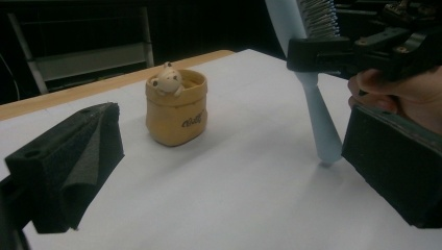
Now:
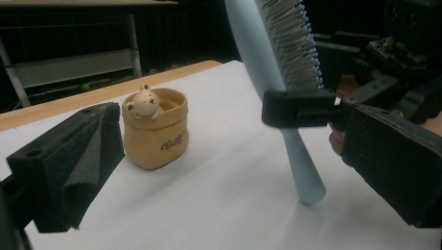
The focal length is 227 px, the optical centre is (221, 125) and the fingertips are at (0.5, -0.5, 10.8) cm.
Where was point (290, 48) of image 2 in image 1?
[312, 3]
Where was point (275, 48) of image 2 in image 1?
[299, 2]
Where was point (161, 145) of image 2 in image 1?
[182, 122]
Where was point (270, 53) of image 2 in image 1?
[294, 6]
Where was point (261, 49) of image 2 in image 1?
[286, 3]
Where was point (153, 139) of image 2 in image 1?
[175, 115]
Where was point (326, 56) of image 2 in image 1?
[346, 20]
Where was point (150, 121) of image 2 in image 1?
[173, 97]
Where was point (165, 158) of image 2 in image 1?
[185, 136]
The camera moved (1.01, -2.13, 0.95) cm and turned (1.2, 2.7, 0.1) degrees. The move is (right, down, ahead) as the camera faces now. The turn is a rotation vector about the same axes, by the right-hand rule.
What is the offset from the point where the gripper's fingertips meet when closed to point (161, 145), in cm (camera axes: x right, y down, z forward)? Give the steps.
Match in image 1: (182, 122)
Lens distortion: small
Corrected for the turn = (182, 122) rotated by (-1.2, -2.7, -0.1) degrees = (171, 127)
Shift in y = 127 - 145 = -18 px
Pixels from centre = 127 - 125 = 2 px
Depth = (focal length · move down - pixels from centre · move ahead) / shift = (227 · (-2.13) - 2 · 0.95) / (-18) = (-483.51 - 1.9) / (-18) = -485.41 / (-18) = 27.0 cm
Right of the camera = (x - centre x) · depth / focal length = (161 - 221) · 27.0 / 227 = -7.1 cm
Down from the camera = (y - centre y) · depth / focal length = (145 - 125) · 27.0 / 227 = 2.4 cm
Offset = (right, down, depth) - fingertips = (-7.1, 2.4, 27.0) - (0.5, -0.5, 10.8) = (-7.6, 2.9, 16.2) cm
Would closing now pinch that exact spot? no
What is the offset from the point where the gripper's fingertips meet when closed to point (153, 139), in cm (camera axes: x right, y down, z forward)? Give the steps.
Match in image 1: (175, 115)
Lens distortion: small
Corrected for the turn = (175, 115) rotated by (-1.2, -2.7, -0.1) degrees = (164, 120)
Shift in y = 120 - 139 = -19 px
Pixels from centre = 120 - 125 = -5 px
Depth = (focal length · move down - pixels from centre · move ahead) / shift = (227 · (-2.13) - (-5) · 0.95) / (-19) = (-483.51 - (-4.75)) / (-19) = -478.76 / (-19) = 25.2 cm
Right of the camera = (x - centre x) · depth / focal length = (153 - 221) · 25.2 / 227 = -7.5 cm
Down from the camera = (y - centre y) · depth / focal length = (139 - 125) · 25.2 / 227 = 1.6 cm
Offset = (right, down, depth) - fingertips = (-7.5, 1.6, 25.2) - (0.5, -0.5, 10.8) = (-8.0, 2.1, 14.4) cm
Would closing now pinch that exact spot? no
